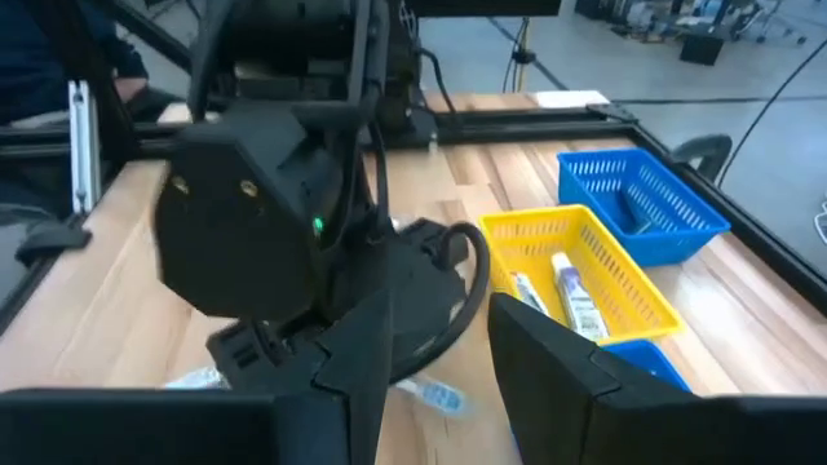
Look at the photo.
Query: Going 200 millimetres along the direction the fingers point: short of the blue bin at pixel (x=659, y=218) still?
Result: yes
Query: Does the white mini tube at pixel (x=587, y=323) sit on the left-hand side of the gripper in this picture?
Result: no
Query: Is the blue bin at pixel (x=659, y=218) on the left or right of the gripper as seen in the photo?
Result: right
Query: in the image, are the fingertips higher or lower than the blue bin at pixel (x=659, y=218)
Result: lower
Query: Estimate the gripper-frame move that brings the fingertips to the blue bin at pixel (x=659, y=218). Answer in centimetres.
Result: 26.8 to the right; 9.1 down; 34.7 forward
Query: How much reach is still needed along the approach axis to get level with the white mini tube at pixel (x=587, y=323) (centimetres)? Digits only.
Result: 20.9
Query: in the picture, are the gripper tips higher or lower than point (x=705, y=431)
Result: higher
